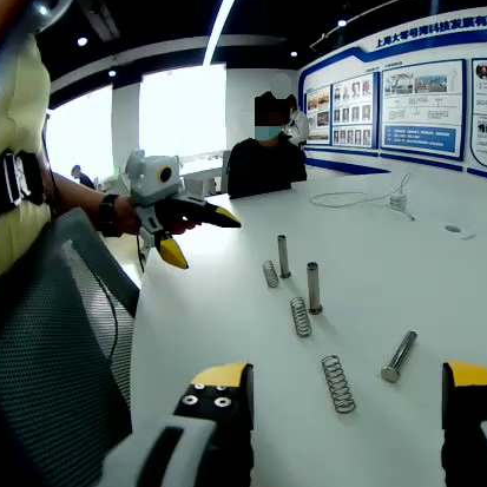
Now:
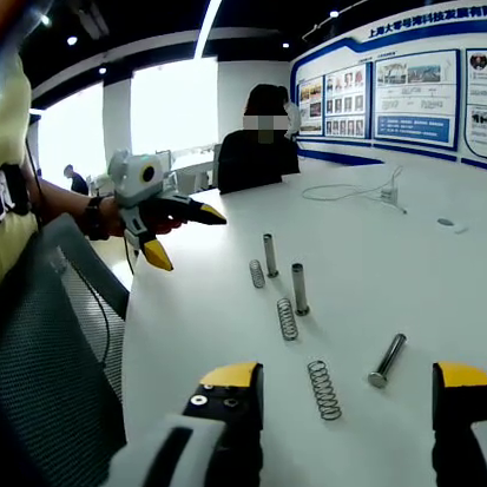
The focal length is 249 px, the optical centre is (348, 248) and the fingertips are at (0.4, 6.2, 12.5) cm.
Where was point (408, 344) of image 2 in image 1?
[418, 342]
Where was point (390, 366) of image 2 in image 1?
[402, 361]
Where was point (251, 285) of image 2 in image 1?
[265, 285]
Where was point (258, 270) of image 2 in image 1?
[272, 270]
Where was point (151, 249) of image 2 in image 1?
[167, 247]
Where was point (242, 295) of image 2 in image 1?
[255, 294]
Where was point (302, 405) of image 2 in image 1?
[315, 398]
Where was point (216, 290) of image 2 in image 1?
[226, 290]
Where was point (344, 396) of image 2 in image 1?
[358, 390]
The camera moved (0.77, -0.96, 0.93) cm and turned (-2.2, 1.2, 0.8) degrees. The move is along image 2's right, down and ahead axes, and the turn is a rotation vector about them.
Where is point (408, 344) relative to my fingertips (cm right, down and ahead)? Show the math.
Match in image 1: (418, 342)
Lens distortion: small
Corrected for the turn = (418, 342) rotated by (2.2, -1.2, -0.8) degrees = (413, 330)
Disparity in y = 330 − 344 = -14 px
Pixels from centre = 330 − 248 = 82 px
Depth = (focal length × move down − pixels from centre × move ahead) ÷ disparity = (249 × (-0.96) − 82 × 0.93) ÷ (-14) = (-239.04 − 76.26) ÷ (-14) = -315.3 ÷ (-14) = 22.5 cm
Right of the camera ≈ 5.8 cm
Down from the camera ≈ 9.3 cm
From the fingertips = (right, down, depth) − fingertips = (5.8, 9.3, 22.5) − (0.4, 6.2, 12.5) = (5.4, 3.1, 10.0) cm
Would the fingertips close on that exact spot? no
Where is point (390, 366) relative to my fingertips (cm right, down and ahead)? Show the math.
Match in image 1: (402, 361)
Lens distortion: significant, but it mostly cancels in the depth
Corrected for the turn = (402, 361) rotated by (2.2, -1.2, -0.8) degrees = (397, 348)
Disparity in y = 348 − 366 = -18 px
Pixels from centre = 348 − 248 = 100 px
Depth = (focal length × move down − pixels from centre × move ahead) ÷ disparity = (249 × (-0.96) − 100 × 0.93) ÷ (-18) = (-239.04 − 93) ÷ (-18) = -332.04 ÷ (-18) = 18.4 cm
Right of the camera ≈ 3.4 cm
Down from the camera ≈ 9.5 cm
From the fingertips = (right, down, depth) − fingertips = (3.4, 9.5, 18.4) − (0.4, 6.2, 12.5) = (3.0, 3.3, 5.9) cm
Would the fingertips close on that exact spot? no
